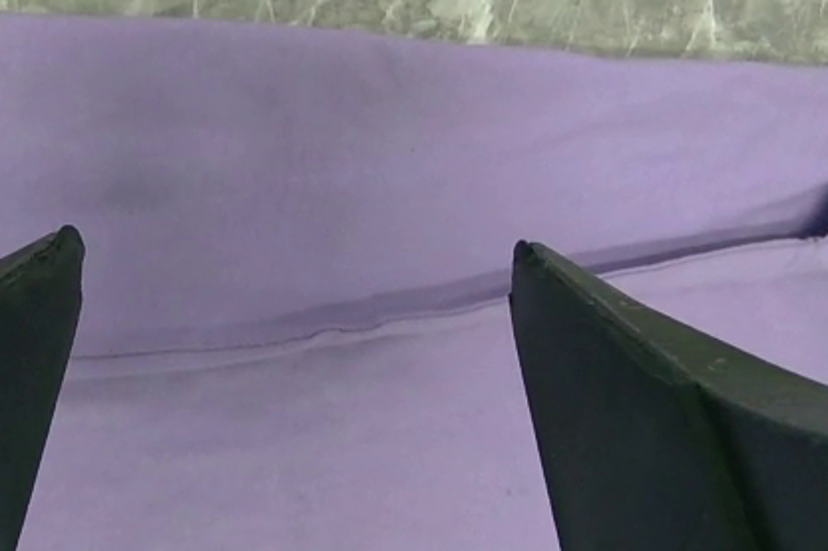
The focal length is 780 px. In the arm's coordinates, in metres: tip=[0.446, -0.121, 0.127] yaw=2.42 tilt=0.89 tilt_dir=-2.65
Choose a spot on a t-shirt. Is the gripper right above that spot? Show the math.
T-shirt: pixel (291, 450)
Where the gripper would land: (176, 194)
Offset right in the image ≈ 0.040 m
Offset up in the image ≈ -0.093 m
Image right, in the arm's axes = (cos(yaw), sin(yaw)) = (cos(2.42), sin(2.42)) = (-0.751, 0.661)
Image up, in the arm's axes = (-sin(yaw), cos(yaw)) = (-0.661, -0.751)
Move = offset right × image right + offset up × image up = 0.040 × (-0.751, 0.661) + (-0.093) × (-0.661, -0.751) = (0.031, 0.096) m
Goal = tip + move = (0.446, -0.121) + (0.031, 0.096) = (0.477, -0.025) m
Length of the move = √(0.031² + 0.096²) = 0.101 m
Lined up (within 0.02 m)? 0.101 ≥ 0.02, so no
